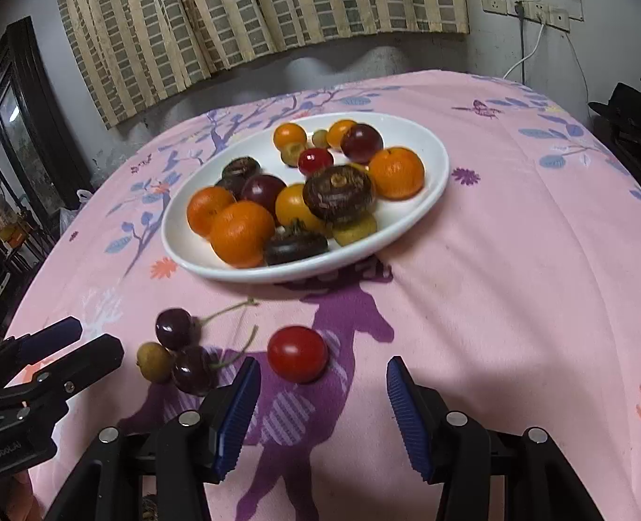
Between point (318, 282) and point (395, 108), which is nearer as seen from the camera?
point (318, 282)

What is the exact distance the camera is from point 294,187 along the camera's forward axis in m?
0.20

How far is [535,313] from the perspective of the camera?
12.5cm

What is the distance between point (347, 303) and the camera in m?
0.17

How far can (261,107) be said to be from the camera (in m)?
0.49

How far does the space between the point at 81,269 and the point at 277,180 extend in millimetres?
313

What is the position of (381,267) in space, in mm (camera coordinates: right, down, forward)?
(40, 4, 186)

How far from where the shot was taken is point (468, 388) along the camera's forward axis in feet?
0.38

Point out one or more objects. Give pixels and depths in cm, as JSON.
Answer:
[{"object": "white plate", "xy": [435, 157], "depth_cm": 21.5}, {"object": "red cherry tomato", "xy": [297, 353], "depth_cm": 13.4}, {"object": "yellow-green fruit", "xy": [153, 362], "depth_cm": 15.1}]

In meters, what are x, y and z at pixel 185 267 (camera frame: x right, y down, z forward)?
(-0.089, 0.003, 0.177)

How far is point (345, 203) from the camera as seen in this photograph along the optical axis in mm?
159

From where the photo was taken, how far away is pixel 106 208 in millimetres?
410

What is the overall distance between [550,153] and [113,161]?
1.35 m

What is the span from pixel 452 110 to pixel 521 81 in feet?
2.30

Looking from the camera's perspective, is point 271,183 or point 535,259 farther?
point 271,183

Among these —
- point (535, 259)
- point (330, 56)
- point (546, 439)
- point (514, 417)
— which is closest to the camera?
point (546, 439)

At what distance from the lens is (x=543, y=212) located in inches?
6.95

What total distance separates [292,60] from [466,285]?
98.5 cm
